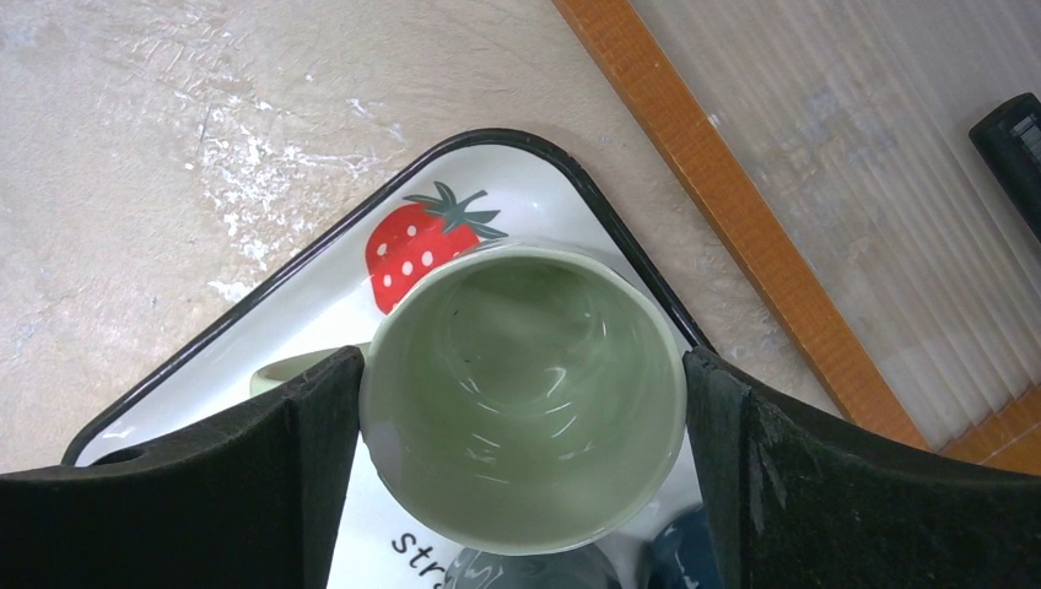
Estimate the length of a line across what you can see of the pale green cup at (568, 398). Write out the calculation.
Actual size ≈ 8.5 cm
Endpoints: (361, 398), (684, 398)
Apparent size = 684 - 361 = 323 px
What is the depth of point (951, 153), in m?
0.219
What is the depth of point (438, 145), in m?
0.201
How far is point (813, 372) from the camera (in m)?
0.219
